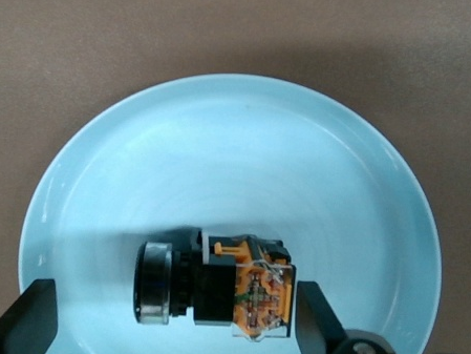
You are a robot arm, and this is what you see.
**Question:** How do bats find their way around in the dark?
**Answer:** Many bats make high-pitched sounds and listen for the echoes.

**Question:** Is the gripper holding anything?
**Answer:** No, its fingers are open.

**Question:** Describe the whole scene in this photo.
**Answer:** A round, light blue plate sits on a plain brown surface. On it lies a black and orange electrical part that looks like a push-button switch, with a shiny ring at one end. Two dark gripper fingers reach in at the lower left and lower right.

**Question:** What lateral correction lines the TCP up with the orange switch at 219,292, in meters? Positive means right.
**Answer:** 0.018

